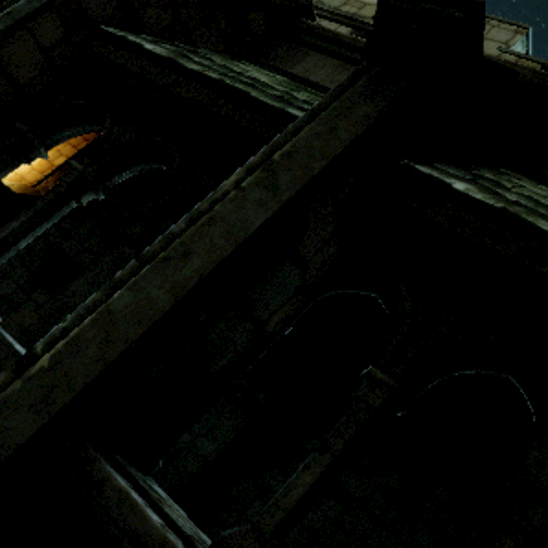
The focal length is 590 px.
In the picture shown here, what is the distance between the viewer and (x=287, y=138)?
3.52 m

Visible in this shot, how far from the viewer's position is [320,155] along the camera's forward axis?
11.2 feet

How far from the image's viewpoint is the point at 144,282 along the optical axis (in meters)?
3.14

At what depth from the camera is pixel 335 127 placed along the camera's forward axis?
11.5 feet

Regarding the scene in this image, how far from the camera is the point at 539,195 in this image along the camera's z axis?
13.5ft

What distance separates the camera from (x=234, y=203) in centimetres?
333

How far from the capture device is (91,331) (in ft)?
9.93

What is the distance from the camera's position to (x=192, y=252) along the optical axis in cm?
318

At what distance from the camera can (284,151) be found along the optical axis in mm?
3495
